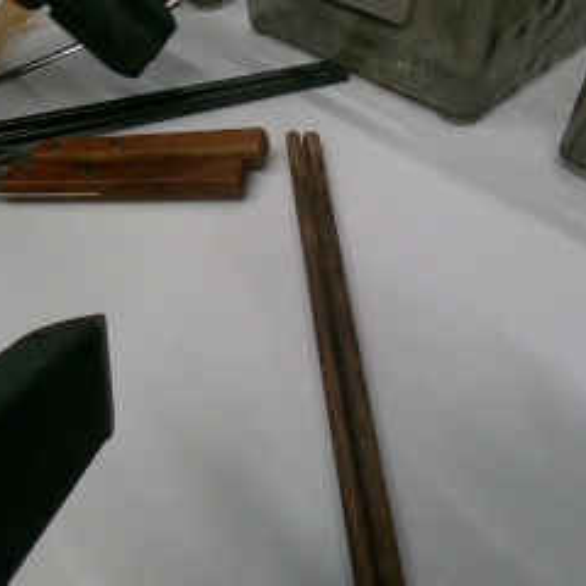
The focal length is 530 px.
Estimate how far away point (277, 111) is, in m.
0.243
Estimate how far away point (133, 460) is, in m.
0.142
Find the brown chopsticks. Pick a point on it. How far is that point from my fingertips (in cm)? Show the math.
Where the fingertips would meet: at (351, 323), depth ~ 11.2 cm
Brown chopsticks: at (338, 340), depth ~ 16.1 cm
Forward = object depth - fingertip depth = 16.1 - 11.2 = 4.9 cm
Right of the fingertips ~ 0.0 cm
Down from the fingertips ~ 0.8 cm
Straight-line distance = sqrt(forward**2 + right**2 + down**2) = sqrt(4.9**2 + 0.0**2 + 0.8**2) = 5.0 cm
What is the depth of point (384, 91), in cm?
24.8
